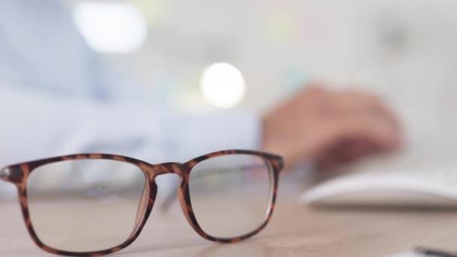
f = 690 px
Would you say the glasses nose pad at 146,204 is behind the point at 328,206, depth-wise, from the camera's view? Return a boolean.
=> false
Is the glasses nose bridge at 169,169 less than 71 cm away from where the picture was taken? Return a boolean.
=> true
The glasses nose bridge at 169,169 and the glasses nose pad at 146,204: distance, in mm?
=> about 18 mm
